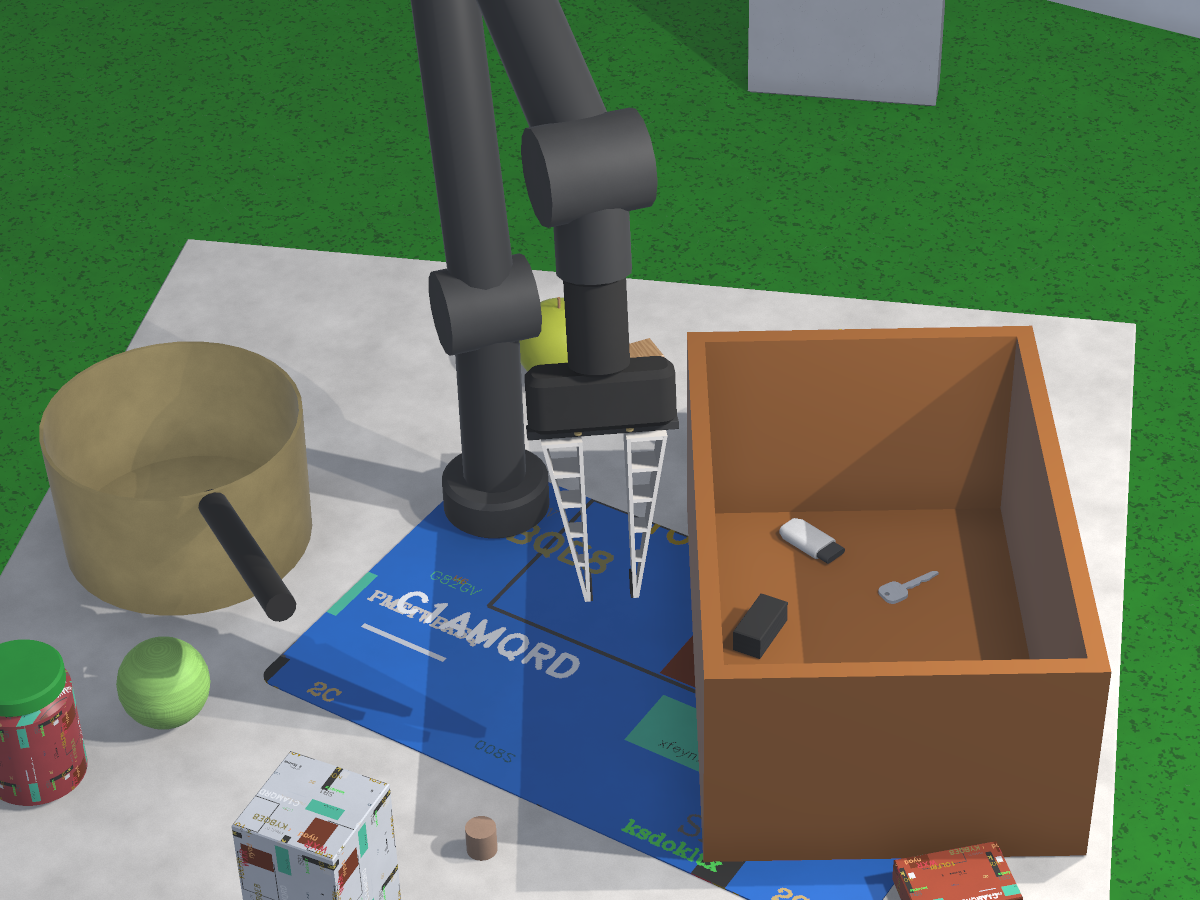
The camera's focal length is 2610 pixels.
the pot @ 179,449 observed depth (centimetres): 213
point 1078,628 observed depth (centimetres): 171
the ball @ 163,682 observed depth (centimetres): 185
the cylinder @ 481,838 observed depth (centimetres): 177
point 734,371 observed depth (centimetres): 197
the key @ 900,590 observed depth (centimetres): 198
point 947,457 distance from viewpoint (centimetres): 203
